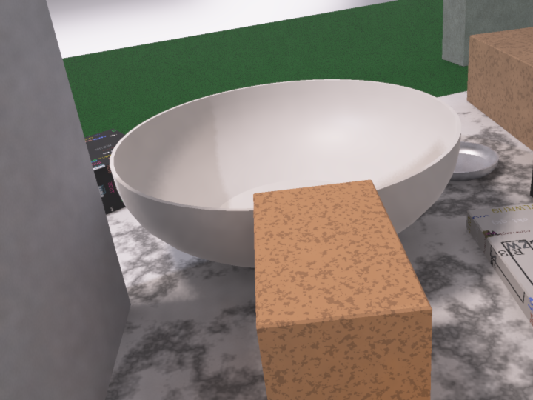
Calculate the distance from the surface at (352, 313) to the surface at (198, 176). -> 10.9 inches.
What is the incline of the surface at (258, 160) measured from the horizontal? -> 35 degrees.
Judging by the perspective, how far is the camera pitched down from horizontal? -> 27 degrees.
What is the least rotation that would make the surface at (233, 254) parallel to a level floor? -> 63 degrees.
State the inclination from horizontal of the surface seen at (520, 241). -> 0 degrees.
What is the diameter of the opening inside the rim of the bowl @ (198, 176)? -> 8.5 inches.
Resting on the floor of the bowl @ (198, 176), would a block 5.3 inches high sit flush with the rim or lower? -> No.
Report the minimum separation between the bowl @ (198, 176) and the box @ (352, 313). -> 0.3 inches.
